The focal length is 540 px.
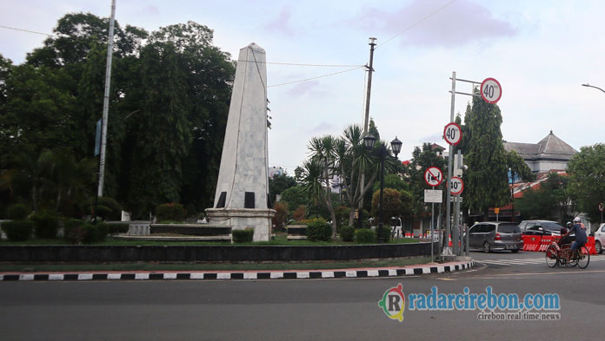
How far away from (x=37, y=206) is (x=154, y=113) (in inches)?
509

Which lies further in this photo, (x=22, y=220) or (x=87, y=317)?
(x=22, y=220)

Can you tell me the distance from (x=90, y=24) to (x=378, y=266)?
1128 inches

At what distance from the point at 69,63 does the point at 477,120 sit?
33.0m

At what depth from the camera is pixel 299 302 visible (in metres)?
8.80

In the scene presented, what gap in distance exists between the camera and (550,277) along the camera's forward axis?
13.1m

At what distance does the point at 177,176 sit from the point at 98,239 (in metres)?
18.4

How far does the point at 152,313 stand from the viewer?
749 centimetres

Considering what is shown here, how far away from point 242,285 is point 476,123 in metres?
40.2

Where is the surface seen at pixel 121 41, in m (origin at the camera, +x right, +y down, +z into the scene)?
(-12.43, -8.88, 36.97)

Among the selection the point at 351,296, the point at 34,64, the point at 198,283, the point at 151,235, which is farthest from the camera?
the point at 34,64

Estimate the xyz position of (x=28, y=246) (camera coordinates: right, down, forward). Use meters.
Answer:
(-6.91, 1.93, 13.59)

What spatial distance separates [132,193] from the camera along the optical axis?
34031 mm

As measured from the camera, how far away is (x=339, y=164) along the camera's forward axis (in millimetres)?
25500

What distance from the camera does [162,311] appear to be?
7727mm

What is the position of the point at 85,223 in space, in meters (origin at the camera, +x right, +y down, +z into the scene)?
(-6.59, 1.61, 16.39)

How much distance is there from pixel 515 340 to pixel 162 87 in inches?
1187

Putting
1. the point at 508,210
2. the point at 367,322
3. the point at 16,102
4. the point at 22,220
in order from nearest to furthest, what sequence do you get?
the point at 367,322
the point at 22,220
the point at 16,102
the point at 508,210

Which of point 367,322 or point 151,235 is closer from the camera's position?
point 367,322

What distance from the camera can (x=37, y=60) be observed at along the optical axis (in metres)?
34.0

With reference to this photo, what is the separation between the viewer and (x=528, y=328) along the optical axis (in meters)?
6.77

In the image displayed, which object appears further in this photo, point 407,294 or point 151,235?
point 151,235

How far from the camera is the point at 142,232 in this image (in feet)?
80.0
